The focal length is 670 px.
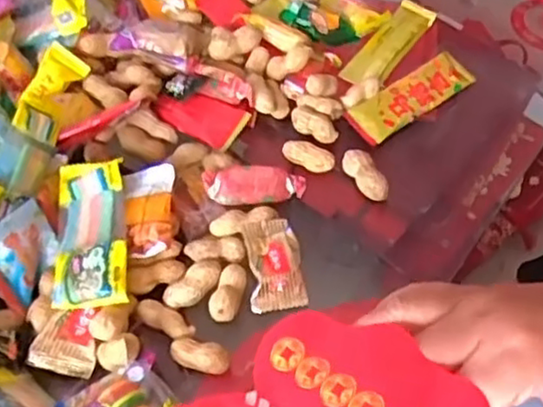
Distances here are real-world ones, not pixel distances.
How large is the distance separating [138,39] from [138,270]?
0.170m

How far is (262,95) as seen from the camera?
18.30 inches

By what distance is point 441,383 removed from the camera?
0.867ft

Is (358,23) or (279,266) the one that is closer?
(279,266)

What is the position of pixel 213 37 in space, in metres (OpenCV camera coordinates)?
(-0.039, -0.119, 0.493)

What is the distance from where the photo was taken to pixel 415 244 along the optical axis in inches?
35.07

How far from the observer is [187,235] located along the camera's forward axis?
1.382ft

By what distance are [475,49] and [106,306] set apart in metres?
0.755

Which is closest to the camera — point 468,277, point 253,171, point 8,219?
point 8,219

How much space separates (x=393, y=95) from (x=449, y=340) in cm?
24.1

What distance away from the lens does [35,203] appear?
40.3 centimetres

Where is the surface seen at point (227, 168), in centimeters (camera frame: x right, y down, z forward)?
(-2.5, -2.2, 43.3)

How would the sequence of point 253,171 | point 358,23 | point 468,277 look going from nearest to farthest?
point 253,171, point 358,23, point 468,277

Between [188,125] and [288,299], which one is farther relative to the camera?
[188,125]

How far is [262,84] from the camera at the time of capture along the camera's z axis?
471 mm

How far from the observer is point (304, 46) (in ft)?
1.584

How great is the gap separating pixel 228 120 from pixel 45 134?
10.8 centimetres

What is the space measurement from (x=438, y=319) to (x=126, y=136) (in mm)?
254

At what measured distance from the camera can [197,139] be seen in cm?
46.3

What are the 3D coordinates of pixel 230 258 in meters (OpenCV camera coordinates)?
(-0.021, 0.032, 0.405)

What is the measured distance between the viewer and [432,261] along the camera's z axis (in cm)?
90.5

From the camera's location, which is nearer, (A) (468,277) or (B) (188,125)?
(B) (188,125)

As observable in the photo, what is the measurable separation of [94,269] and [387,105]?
221 millimetres
